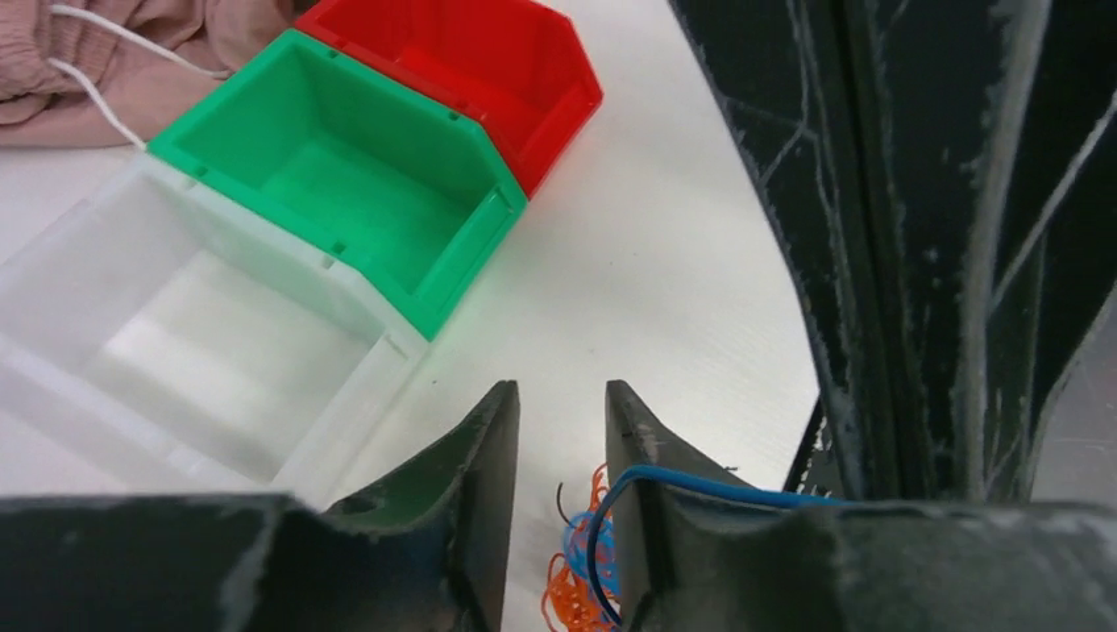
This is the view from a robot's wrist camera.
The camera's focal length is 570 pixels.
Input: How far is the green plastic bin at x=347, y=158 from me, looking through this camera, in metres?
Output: 0.412 metres.
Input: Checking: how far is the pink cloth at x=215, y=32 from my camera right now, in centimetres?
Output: 38.7 centimetres.
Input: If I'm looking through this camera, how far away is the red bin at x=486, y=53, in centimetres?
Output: 44.1 centimetres.
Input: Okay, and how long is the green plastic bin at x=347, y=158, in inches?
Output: 7.2 inches.
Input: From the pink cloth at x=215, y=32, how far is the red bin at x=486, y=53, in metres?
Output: 0.187 metres.
